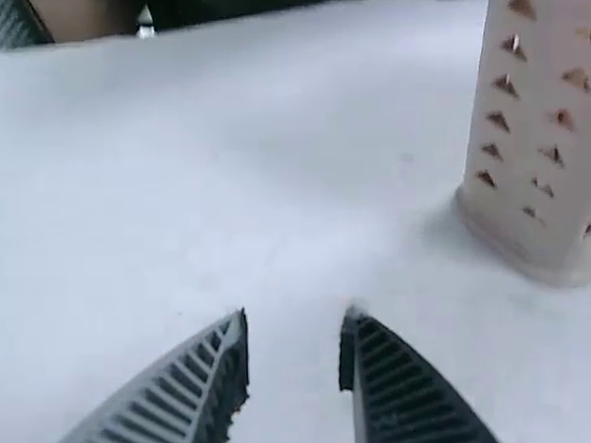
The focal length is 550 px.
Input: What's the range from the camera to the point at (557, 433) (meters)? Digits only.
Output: 0.176
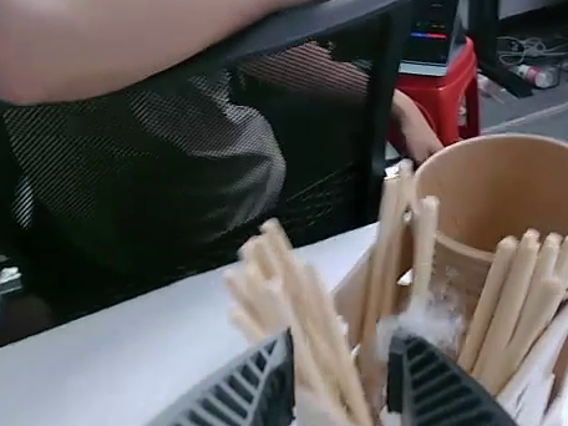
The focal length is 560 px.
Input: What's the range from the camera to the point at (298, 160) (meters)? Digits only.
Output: 0.606
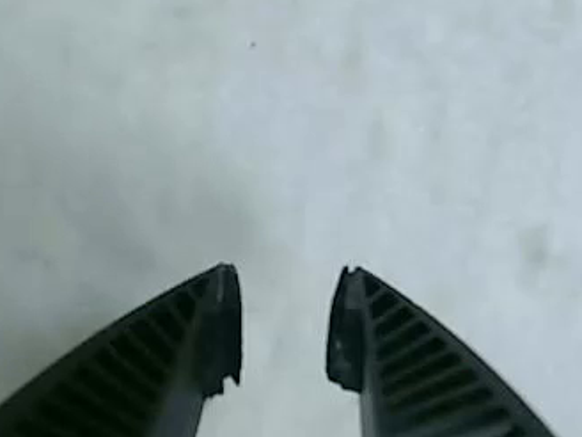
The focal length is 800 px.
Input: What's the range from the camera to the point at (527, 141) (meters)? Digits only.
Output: 0.198
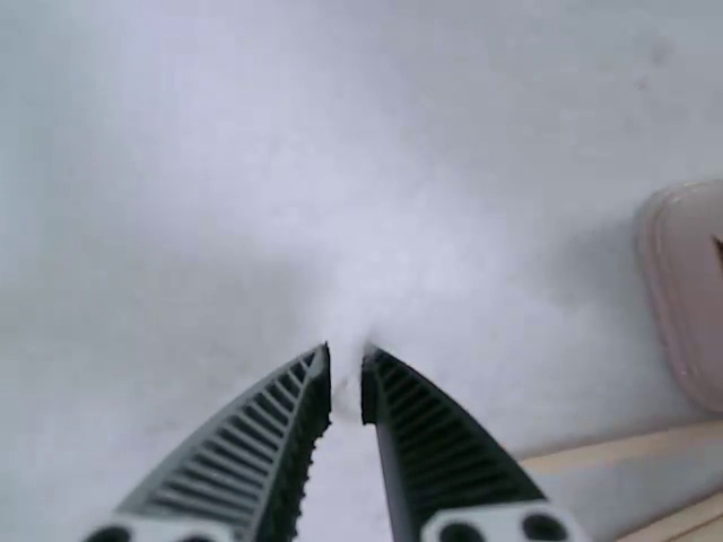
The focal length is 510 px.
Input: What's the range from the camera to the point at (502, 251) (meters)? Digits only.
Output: 0.154
